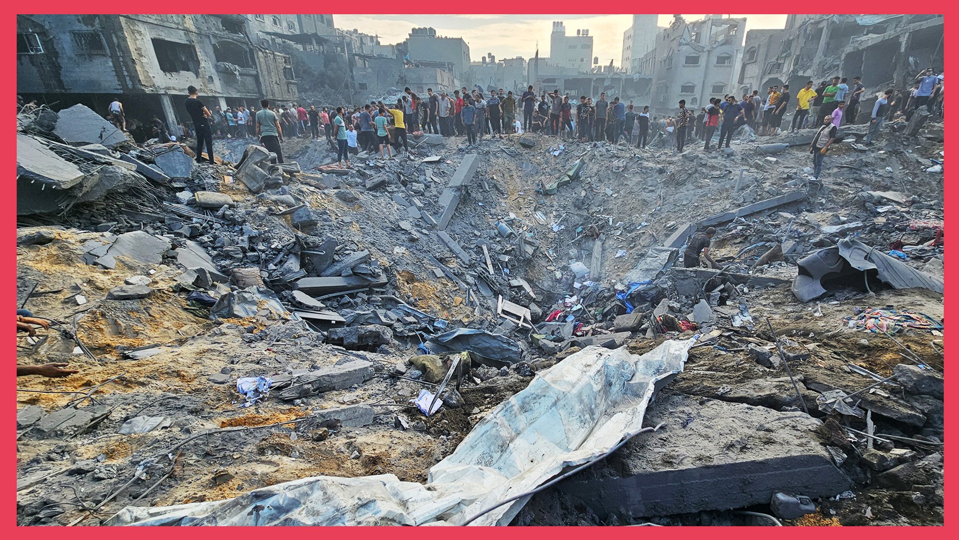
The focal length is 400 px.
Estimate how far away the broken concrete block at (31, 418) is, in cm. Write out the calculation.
Edge pixels: (16, 424), (45, 410)
True size ~ 22.9 cm
Size in pixels = sqrt((45 - 16)**2 + (424 - 410)**2) = 32 px
Depth = focal length * true size / size in pixels = 400 * 22.9 / 32 = 286.2 cm
